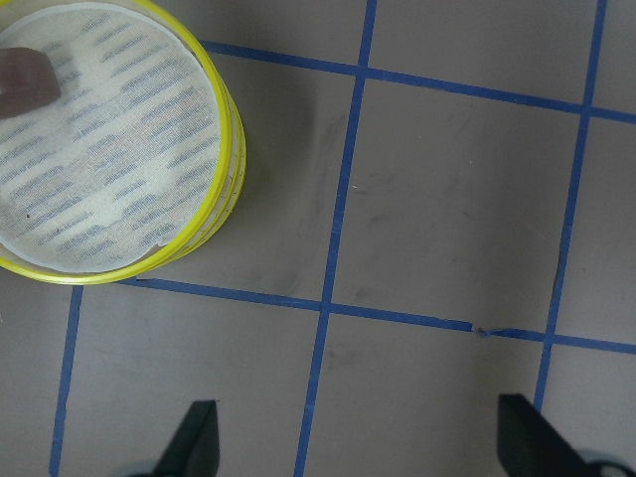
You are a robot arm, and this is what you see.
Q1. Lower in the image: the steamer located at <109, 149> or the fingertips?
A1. the fingertips

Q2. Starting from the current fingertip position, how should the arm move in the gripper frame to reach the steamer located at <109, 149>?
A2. 18 centimetres to the left, then 11 centimetres up, then 21 centimetres forward

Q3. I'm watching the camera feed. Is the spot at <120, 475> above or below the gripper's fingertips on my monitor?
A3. below

